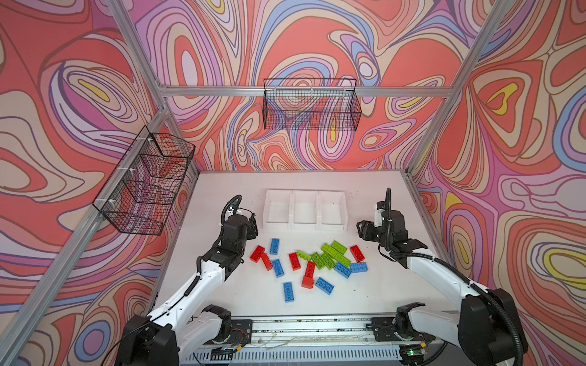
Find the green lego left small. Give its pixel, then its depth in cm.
(307, 257), 89.6 cm
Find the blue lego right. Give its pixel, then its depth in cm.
(361, 266), 87.7 cm
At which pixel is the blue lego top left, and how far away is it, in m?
(275, 243), 0.943 m
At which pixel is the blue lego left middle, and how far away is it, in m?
(279, 270), 0.861 m
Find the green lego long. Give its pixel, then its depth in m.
(340, 257), 0.918 m
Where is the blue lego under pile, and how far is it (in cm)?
(343, 270), 86.8 cm
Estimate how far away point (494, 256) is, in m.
0.749
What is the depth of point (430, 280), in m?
0.539
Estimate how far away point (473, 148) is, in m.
0.835
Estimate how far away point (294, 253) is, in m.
0.910
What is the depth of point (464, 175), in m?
0.881
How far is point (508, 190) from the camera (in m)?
0.694
